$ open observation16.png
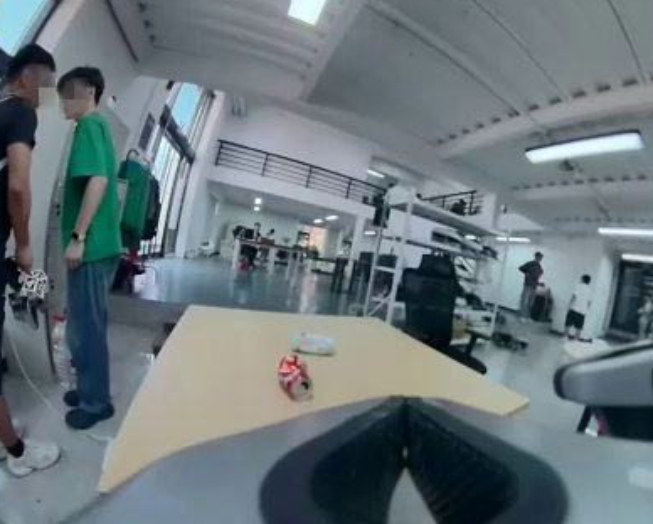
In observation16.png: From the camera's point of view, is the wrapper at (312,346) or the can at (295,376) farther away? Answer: wrapper
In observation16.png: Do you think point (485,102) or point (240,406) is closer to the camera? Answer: point (240,406)
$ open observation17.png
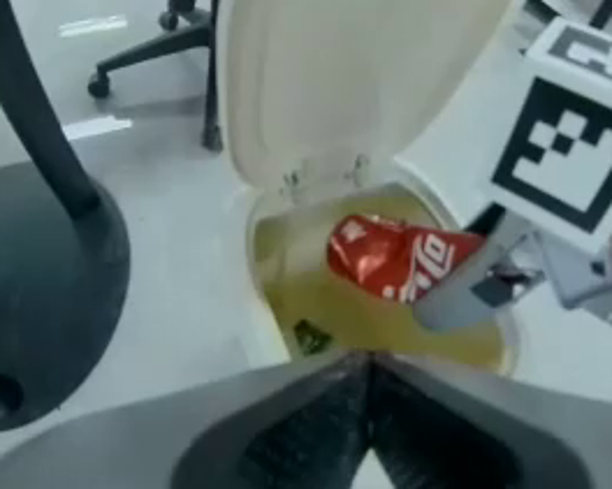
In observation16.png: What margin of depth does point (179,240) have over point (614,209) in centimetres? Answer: 339
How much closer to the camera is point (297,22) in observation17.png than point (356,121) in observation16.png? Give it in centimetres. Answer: 257
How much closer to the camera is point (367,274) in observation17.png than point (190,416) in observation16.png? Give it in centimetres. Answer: 15
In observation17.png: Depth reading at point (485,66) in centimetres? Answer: 110
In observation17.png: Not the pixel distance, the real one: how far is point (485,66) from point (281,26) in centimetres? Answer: 129
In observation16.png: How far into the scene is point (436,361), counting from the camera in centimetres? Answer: 82
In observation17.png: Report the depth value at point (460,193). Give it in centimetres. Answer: 79
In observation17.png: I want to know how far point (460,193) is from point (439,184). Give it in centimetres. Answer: 6
